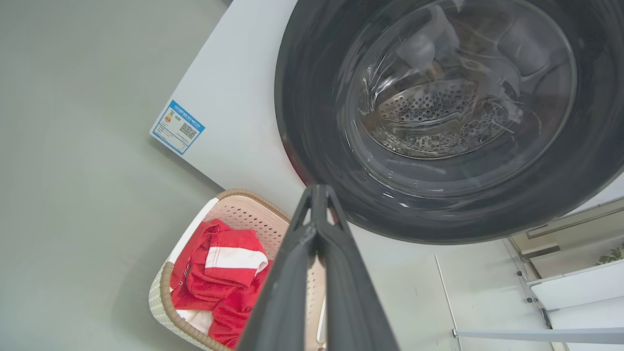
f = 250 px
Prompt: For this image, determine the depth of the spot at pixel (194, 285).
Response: ~39.0 centimeters.

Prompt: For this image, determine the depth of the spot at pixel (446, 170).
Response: ~43.8 centimeters.

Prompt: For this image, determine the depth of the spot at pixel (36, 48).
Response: ~42.4 centimeters.

